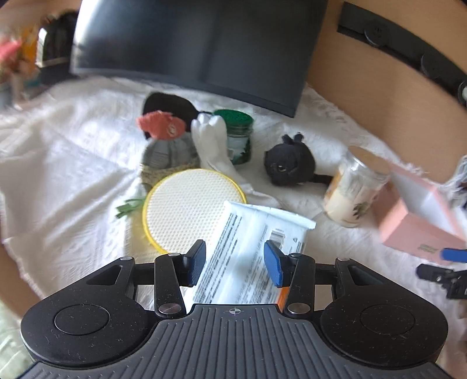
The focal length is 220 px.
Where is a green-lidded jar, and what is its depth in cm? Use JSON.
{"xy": [239, 123], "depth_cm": 30.3}
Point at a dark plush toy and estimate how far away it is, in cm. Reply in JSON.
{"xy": [289, 163], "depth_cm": 30.1}
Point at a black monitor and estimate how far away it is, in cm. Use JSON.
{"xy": [245, 50], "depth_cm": 34.2}
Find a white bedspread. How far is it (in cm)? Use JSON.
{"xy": [70, 154], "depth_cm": 28.8}
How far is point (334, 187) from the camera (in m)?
0.290
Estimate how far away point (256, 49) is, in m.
0.334
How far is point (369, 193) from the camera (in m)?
0.254
